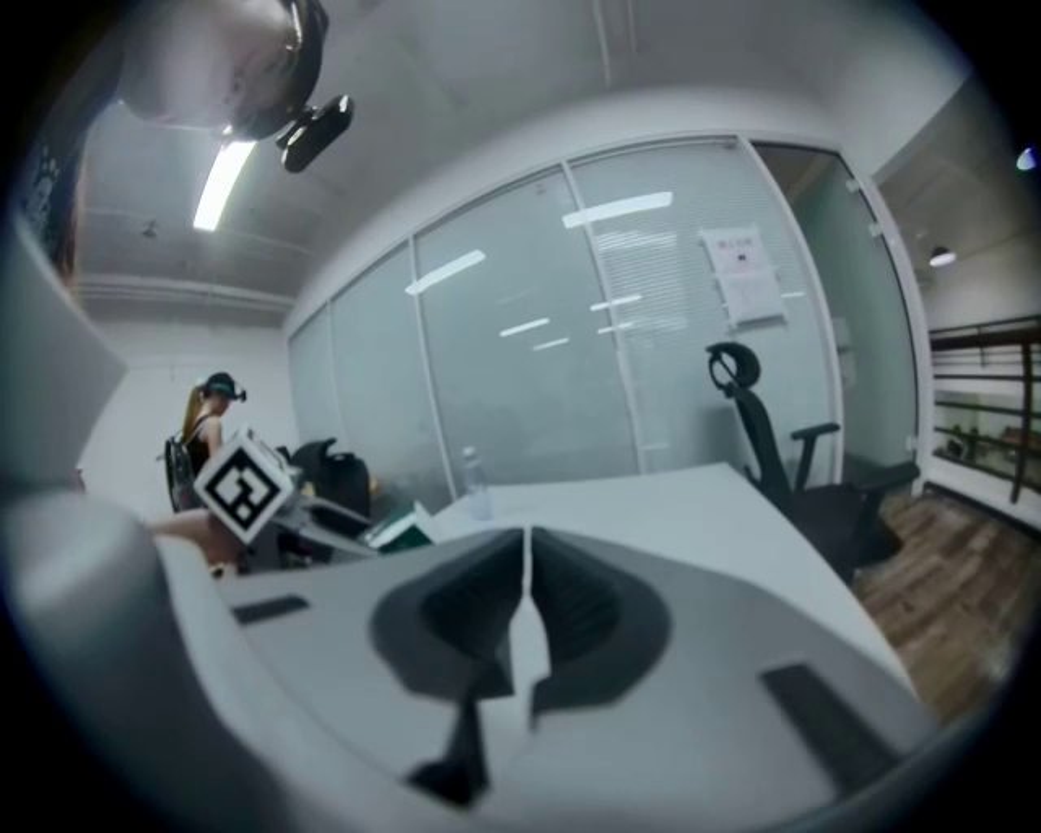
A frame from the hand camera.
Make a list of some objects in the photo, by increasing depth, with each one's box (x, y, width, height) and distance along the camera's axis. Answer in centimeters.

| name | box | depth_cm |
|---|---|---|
| clear plastic bottle | [464, 446, 29, 76] | 72.0 |
| black office chair | [290, 438, 81, 79] | 74.5 |
| ceiling light | [563, 192, 110, 36] | 89.3 |
| ceiling light | [405, 251, 81, 43] | 125.6 |

